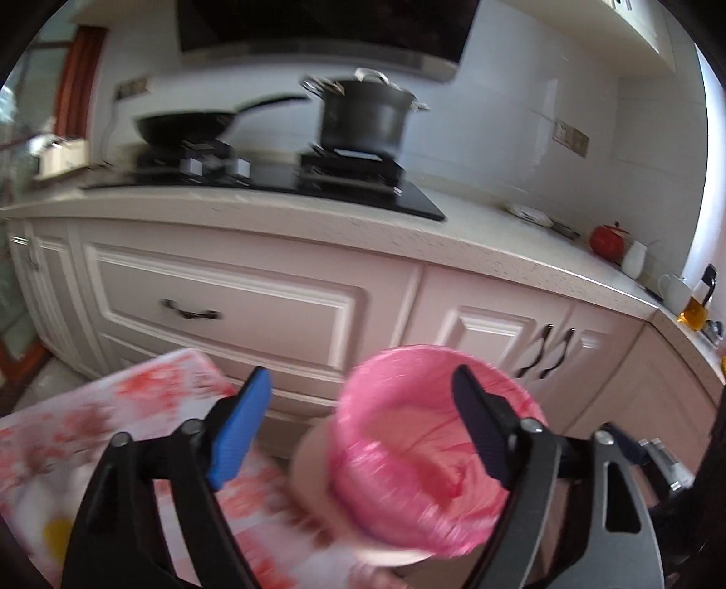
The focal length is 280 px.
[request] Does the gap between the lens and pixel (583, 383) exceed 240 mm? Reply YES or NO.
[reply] YES
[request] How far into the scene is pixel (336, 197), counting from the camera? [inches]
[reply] About 14.8 in from the camera.
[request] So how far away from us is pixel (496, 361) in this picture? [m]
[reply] I'd estimate 0.454 m.
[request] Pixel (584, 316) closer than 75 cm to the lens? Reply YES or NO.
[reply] YES
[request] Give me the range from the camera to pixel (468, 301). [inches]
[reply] I'd say 15.5 in.
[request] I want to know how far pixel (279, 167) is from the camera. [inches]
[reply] The camera is 22.5 in from pixel (279, 167).
